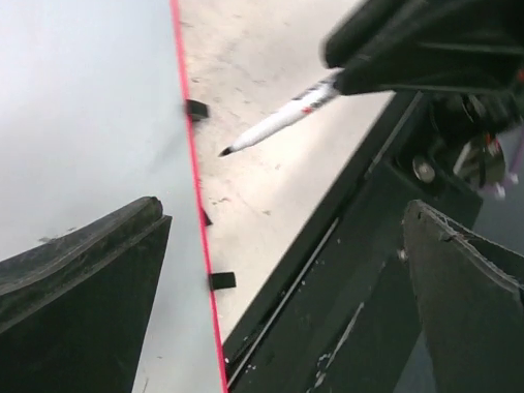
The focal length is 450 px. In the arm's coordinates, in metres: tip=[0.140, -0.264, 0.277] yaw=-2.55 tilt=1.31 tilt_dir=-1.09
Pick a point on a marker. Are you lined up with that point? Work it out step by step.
Marker: pixel (319, 94)
Spot straight below the gripper: (178, 279)
Error right in the image ~ 0.027 m
Error up in the image ~ 0.063 m
Image right, in the arm's axes = (cos(yaw), sin(yaw)) = (cos(-2.55), sin(-2.55)) = (-0.830, -0.558)
Image up, in the arm's axes = (-sin(yaw), cos(yaw)) = (0.558, -0.830)
Move = error right * image right + error up * image up = 0.027 * (-0.830, -0.558) + 0.063 * (0.558, -0.830) = (0.013, -0.067) m
Goal = tip + move = (0.140, -0.264) + (0.013, -0.067) = (0.153, -0.331) m
Distance to move = sqrt(0.013**2 + (-0.067)**2) = 0.068 m
Lined up (within 0.02 m)? 0.068 >= 0.02, so no
